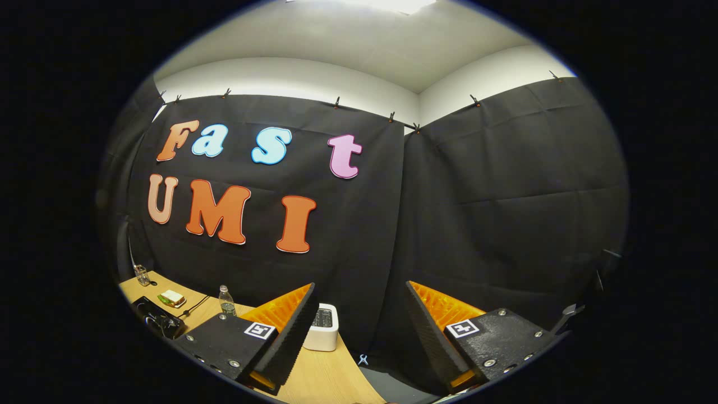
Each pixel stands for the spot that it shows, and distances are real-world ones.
Question: What distance is there between the point at x=419, y=232 and the point at x=206, y=210?
Answer: Around 1009 mm

Question: Tell which is farther away: the point at x=475, y=264 or the point at x=419, y=232.
Answer: The point at x=419, y=232

Question: How far does the camera sit from the point at x=376, y=147?
Answer: Around 900 mm

Question: ok so the point at x=413, y=97 and the point at x=450, y=165, which one is further away from the camera in this shot
Answer: The point at x=413, y=97

Question: Calculate the distance from the point at x=293, y=214 to the point at x=376, y=147.
Answer: Around 564 mm

